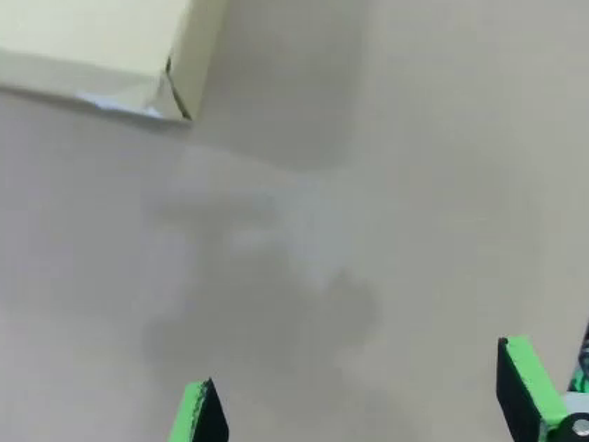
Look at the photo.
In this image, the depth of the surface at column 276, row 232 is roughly 359 mm.
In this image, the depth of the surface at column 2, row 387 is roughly 337 mm.
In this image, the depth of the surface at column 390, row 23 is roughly 369 mm.
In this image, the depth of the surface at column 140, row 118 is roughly 349 mm.
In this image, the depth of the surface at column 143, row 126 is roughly 349 mm.
